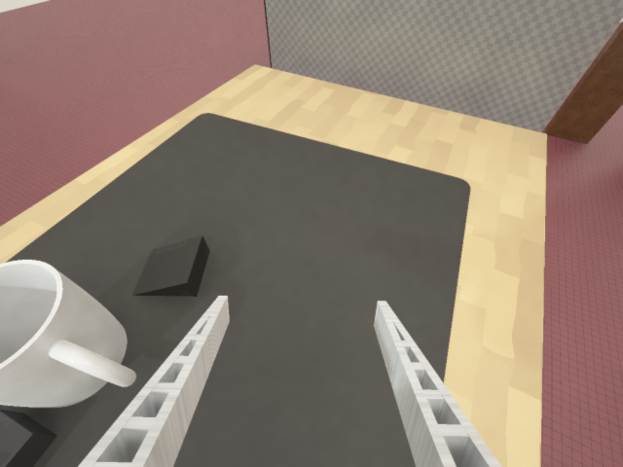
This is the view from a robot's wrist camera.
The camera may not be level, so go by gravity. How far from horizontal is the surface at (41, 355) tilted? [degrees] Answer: 90
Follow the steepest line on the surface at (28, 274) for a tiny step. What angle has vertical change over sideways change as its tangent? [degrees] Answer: 90
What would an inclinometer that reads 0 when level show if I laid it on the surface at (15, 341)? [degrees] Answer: 86
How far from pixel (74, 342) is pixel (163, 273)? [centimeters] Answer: 9
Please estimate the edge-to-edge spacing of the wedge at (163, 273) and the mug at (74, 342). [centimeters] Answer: 2
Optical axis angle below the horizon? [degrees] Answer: 52
